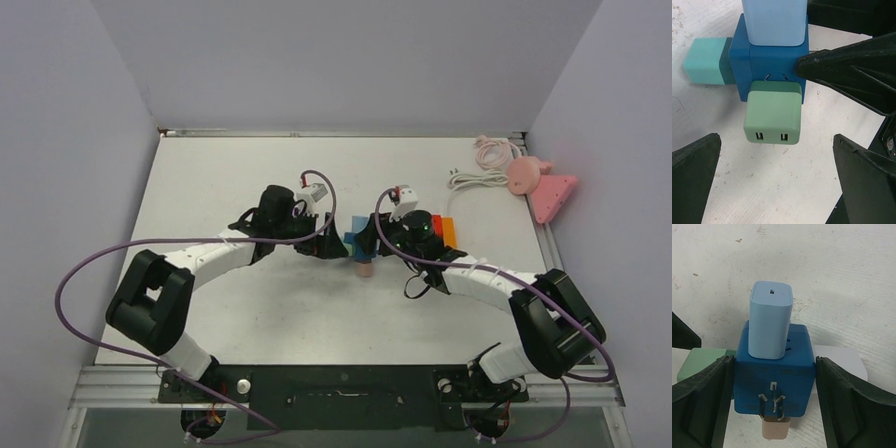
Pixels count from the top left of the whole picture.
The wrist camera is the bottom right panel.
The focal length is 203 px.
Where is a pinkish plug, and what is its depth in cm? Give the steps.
Location: (775, 431)
Edges: (762, 427), (788, 429)
Apparent span = √((788 − 762)² + (429 − 427)²) = 26 px
Physical span ≈ 2.4 cm
Distance from the camera = focal length × physical span / apparent span = 203 × 2.4 / 26 = 18.7 cm
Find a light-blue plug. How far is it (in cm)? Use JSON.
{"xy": [770, 319], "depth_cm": 12.6}
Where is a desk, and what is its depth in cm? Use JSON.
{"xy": [871, 280], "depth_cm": 22.3}
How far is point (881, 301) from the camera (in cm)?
21.5
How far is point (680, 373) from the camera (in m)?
0.159
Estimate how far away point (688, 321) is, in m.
0.320
